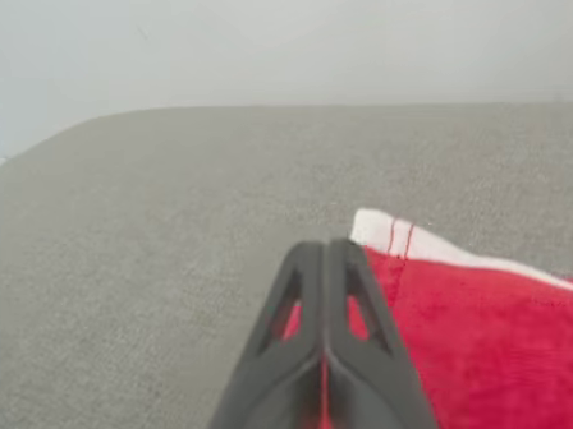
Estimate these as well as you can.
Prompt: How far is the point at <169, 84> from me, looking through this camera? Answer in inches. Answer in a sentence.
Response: In camera coordinates, the point at <169, 84> has a depth of 29.9 inches.

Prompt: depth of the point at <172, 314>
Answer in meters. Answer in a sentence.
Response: The camera sees the point at <172, 314> at a depth of 0.285 meters.

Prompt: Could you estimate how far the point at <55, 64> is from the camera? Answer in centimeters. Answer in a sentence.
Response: Looking through the camera, the point at <55, 64> is about 85.8 centimeters away.

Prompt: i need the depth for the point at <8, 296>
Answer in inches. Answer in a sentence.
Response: The distance from the camera to the point at <8, 296> is 14.5 inches.

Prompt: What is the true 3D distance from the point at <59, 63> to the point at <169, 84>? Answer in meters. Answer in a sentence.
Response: The vector from the point at <59, 63> to the point at <169, 84> has a length of 0.189 meters.

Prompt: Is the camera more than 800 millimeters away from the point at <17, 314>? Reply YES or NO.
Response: NO

